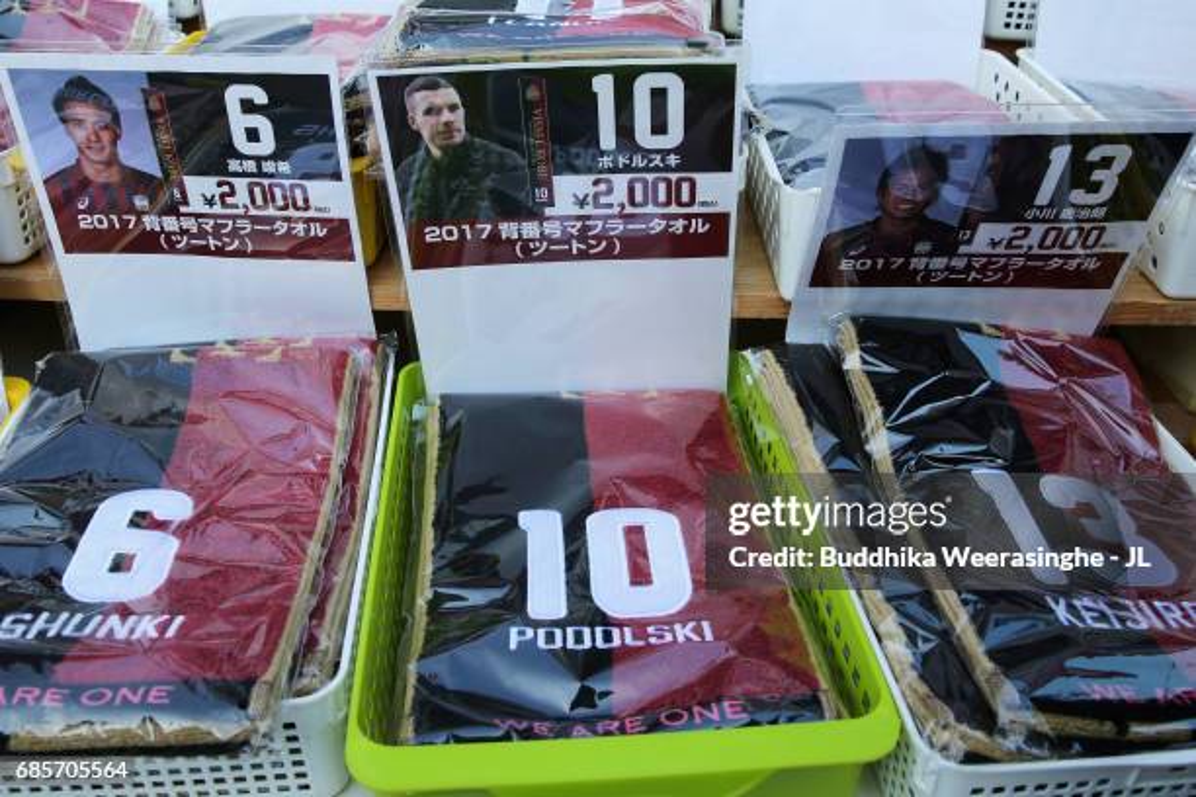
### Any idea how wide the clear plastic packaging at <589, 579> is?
Roughly 0.202 meters

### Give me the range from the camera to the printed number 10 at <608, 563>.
Roughly 0.740 meters

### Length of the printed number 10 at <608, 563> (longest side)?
Roughly 0.084 meters

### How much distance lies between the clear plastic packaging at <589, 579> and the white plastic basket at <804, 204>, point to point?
Roughly 0.254 meters

